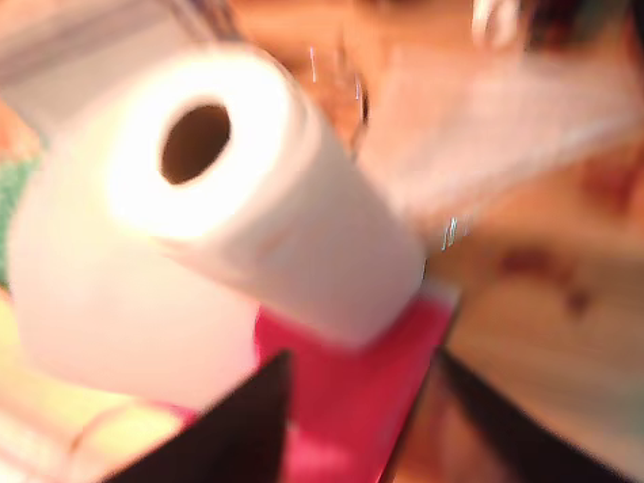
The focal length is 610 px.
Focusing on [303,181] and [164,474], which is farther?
[303,181]

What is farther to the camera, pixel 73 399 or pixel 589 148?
pixel 73 399

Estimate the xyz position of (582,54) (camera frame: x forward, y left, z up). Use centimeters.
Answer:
(44.7, -19.2, 13.8)

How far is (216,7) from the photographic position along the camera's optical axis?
55.0cm

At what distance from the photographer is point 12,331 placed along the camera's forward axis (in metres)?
0.584

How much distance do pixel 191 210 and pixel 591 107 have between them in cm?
31.0

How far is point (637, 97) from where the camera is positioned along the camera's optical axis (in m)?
0.415

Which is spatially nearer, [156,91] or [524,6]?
[156,91]

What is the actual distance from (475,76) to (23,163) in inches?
17.29

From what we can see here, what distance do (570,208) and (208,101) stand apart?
0.258m

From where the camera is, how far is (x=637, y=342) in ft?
1.184

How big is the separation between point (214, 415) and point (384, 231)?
246 millimetres

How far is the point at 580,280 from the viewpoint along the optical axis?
0.388 m

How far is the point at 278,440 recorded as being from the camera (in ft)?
0.387

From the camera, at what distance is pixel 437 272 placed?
1.411 ft

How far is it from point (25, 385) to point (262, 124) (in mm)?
418

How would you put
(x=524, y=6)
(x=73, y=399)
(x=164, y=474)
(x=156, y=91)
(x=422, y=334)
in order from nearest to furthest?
(x=164, y=474) → (x=156, y=91) → (x=422, y=334) → (x=524, y=6) → (x=73, y=399)

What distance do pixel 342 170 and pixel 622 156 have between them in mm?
232

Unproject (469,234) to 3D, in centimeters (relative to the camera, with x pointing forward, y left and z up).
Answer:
(43.1, -10.5, 0.5)

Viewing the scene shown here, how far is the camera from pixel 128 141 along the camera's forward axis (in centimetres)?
28.3

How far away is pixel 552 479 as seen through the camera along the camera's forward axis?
80mm

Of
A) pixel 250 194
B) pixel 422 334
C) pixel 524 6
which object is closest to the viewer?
pixel 250 194

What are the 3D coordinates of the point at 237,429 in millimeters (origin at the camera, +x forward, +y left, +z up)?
(96, 13, -29)
